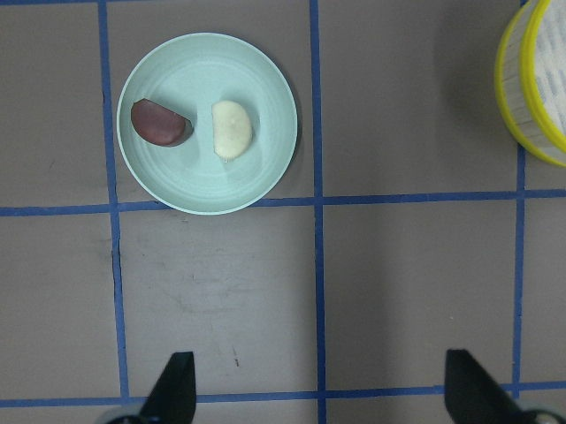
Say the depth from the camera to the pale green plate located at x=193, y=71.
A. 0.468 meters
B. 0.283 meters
A
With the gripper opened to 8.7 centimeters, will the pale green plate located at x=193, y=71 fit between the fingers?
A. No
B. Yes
A
